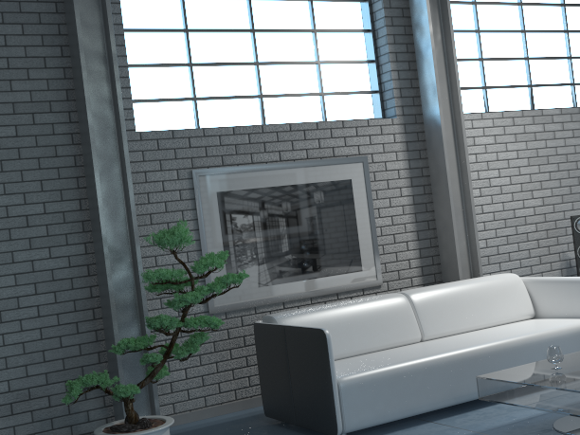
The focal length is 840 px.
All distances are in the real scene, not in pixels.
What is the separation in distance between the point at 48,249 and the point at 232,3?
2.35m

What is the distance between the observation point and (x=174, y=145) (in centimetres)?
578

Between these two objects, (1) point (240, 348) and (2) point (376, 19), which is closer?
(1) point (240, 348)

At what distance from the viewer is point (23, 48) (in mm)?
5302

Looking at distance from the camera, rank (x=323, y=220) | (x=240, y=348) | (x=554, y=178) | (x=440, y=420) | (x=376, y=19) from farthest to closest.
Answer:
(x=554, y=178)
(x=376, y=19)
(x=323, y=220)
(x=240, y=348)
(x=440, y=420)

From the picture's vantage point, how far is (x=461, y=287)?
19.8 ft

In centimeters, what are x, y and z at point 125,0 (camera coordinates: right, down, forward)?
(-116, -153, 588)

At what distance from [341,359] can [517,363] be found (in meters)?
1.10

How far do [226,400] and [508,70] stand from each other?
156 inches

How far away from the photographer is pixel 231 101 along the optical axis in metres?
6.25

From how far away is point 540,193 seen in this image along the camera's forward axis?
24.6ft

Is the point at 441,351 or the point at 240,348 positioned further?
the point at 240,348

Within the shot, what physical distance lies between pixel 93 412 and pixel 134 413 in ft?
3.10

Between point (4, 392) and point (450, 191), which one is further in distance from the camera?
point (450, 191)

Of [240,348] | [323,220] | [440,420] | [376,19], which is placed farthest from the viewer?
[376,19]

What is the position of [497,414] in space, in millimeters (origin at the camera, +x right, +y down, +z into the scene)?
(1218, 1163, 5005)

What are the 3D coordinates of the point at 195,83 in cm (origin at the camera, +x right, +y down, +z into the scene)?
(-69, -97, 611)

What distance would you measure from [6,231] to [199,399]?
1734mm

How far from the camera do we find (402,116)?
6.78m

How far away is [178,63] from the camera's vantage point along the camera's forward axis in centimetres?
604

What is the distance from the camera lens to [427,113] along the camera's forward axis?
671 cm

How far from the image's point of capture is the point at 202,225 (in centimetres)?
582

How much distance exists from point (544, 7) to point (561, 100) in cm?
88
